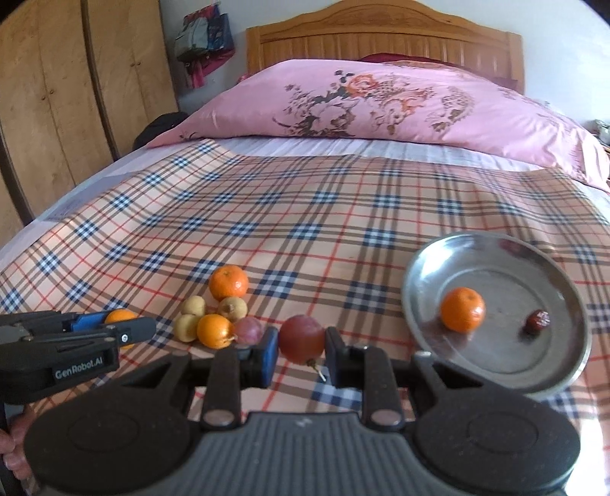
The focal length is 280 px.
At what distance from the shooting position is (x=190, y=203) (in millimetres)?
515

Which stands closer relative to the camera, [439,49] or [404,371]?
[404,371]

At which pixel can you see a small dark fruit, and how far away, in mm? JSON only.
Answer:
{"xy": [537, 322], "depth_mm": 202}

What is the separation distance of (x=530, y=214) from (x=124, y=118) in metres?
2.30

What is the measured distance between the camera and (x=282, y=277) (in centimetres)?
31.8

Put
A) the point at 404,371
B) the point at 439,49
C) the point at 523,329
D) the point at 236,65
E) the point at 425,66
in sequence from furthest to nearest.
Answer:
the point at 236,65 → the point at 439,49 → the point at 425,66 → the point at 523,329 → the point at 404,371

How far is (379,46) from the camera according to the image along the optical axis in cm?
139.2

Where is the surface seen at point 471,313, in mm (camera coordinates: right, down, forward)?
(145, 39, 214)

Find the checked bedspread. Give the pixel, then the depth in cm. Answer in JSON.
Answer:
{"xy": [305, 214], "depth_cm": 41.9}

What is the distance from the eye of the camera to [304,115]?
2.409 ft

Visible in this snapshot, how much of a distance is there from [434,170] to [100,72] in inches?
83.91

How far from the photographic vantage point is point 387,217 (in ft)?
1.26

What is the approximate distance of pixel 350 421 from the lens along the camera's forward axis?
5.5cm

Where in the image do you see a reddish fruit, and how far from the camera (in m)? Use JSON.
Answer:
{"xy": [301, 338], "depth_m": 0.131}

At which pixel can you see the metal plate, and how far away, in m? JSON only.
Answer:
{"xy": [496, 263], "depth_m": 0.276}

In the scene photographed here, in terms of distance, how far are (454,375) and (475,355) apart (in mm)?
180

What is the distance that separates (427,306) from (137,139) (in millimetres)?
2208

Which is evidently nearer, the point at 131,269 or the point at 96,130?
the point at 131,269

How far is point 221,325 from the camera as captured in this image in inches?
9.51

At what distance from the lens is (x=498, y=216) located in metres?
0.34

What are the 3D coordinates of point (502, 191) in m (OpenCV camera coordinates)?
(0.349, -0.135, 0.402)
